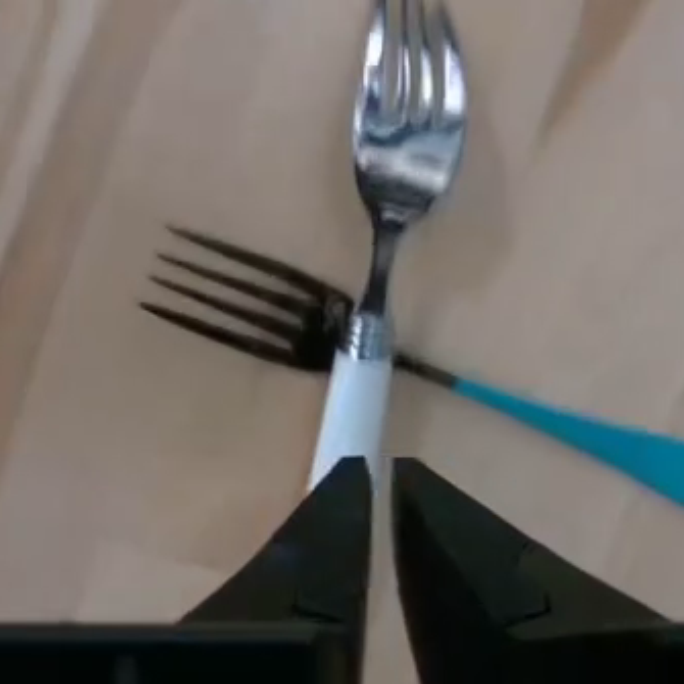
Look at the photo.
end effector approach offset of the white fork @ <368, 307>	54 millimeters.
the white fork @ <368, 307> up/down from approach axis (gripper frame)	17 millimeters up.
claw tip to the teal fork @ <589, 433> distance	91 millimeters.
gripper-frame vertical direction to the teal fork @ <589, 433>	Down.
